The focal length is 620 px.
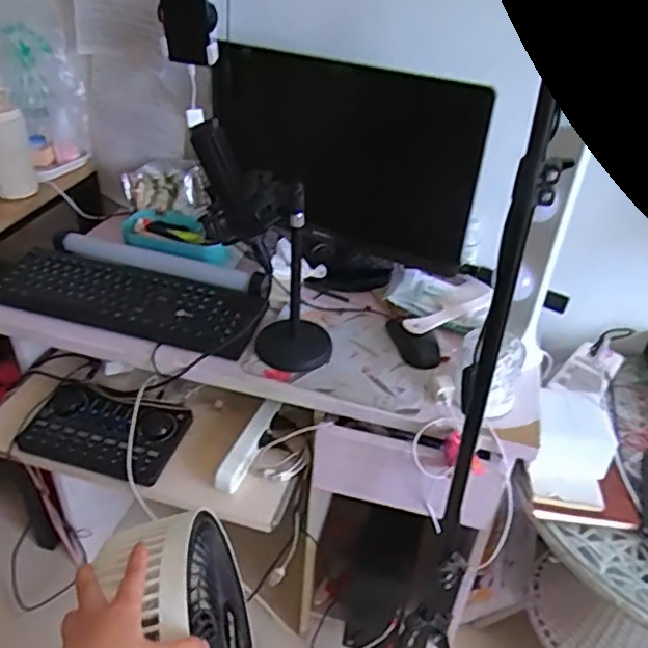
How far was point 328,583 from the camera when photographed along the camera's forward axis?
4.152 ft

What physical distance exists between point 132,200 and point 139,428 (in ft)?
1.64

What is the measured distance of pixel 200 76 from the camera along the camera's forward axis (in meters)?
1.01

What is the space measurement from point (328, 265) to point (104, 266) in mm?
392

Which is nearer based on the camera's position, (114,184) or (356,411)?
(356,411)

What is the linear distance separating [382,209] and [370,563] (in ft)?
2.13

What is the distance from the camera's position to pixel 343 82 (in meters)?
1.01

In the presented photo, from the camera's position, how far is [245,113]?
1.05 m

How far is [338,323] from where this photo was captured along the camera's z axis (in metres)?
1.00

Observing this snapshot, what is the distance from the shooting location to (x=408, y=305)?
994 millimetres

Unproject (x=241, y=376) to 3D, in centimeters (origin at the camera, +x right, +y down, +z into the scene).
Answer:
(-11.9, 7.6, 89.0)

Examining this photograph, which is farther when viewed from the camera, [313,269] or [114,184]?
[114,184]

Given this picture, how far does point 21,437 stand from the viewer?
918 millimetres

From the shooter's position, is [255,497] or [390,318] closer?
[255,497]

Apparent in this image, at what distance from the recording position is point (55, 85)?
1194mm

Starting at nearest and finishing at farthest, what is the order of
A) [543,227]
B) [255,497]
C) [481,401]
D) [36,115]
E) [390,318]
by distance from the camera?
[481,401] < [543,227] < [255,497] < [390,318] < [36,115]

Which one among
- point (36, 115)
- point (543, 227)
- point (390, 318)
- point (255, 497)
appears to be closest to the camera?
point (543, 227)

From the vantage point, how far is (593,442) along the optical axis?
886 mm

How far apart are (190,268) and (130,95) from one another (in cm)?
36.9

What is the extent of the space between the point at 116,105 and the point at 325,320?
61.5cm

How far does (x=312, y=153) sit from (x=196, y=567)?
2.435 feet

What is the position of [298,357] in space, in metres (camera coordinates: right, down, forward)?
(-0.038, 0.050, 0.912)

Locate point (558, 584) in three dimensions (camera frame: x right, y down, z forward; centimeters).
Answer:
(45.1, 50.1, 119.0)
